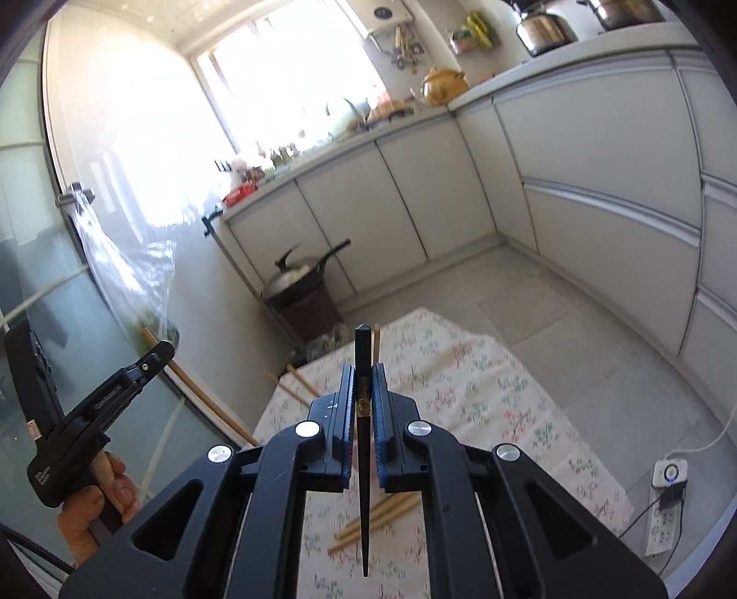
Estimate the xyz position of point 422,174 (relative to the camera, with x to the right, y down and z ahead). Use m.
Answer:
(0.270, -0.602, 1.193)

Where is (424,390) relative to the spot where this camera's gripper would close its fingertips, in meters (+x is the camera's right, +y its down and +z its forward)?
(0.113, 0.124, 0.379)

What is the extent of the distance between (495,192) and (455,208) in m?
0.221

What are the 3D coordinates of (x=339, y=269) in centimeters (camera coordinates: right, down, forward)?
(-12.2, -17.6, 139.0)

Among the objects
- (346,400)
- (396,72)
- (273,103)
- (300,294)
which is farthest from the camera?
(273,103)

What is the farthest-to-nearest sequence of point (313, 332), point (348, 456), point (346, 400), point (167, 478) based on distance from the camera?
point (313, 332) → point (167, 478) → point (346, 400) → point (348, 456)

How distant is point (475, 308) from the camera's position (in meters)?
1.073

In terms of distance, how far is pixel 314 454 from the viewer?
7.4cm

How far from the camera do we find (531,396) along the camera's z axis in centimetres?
38.0

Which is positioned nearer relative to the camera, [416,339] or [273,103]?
[416,339]

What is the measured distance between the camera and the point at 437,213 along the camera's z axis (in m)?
1.284

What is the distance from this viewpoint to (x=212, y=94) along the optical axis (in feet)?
4.669

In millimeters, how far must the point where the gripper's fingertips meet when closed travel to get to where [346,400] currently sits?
33

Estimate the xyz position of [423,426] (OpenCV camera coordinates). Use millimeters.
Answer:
(18, 38, 81)

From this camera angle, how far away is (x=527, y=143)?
68.5 cm

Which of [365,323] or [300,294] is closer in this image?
[300,294]

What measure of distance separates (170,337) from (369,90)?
1.835 m

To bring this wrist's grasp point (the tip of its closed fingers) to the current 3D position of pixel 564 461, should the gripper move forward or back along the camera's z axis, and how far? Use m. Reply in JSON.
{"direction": "forward", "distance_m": 0.134}

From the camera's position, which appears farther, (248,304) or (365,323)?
(365,323)

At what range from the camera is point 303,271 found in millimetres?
1108

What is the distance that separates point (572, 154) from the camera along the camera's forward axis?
511 mm

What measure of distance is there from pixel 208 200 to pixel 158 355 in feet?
4.035

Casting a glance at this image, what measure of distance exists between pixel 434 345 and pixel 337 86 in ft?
5.921

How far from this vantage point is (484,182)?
1.178 meters

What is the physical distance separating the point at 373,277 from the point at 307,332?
0.440 meters

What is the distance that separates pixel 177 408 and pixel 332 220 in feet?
3.374

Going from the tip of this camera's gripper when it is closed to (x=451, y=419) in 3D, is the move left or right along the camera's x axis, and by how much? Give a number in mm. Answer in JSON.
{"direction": "right", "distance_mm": 143}
